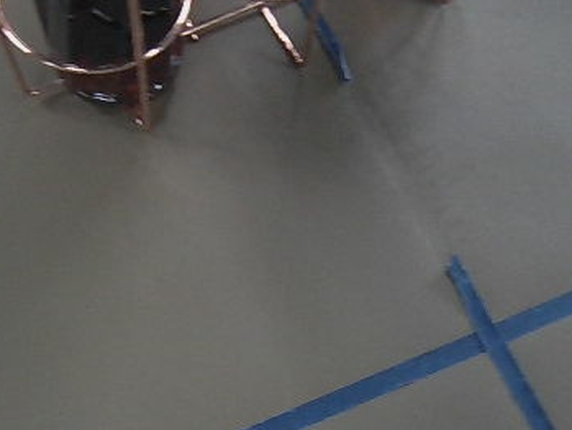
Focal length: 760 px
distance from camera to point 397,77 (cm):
40.2
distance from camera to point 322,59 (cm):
40.4
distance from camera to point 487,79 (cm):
40.6
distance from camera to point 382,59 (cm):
40.6
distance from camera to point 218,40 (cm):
40.4
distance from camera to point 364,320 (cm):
34.6
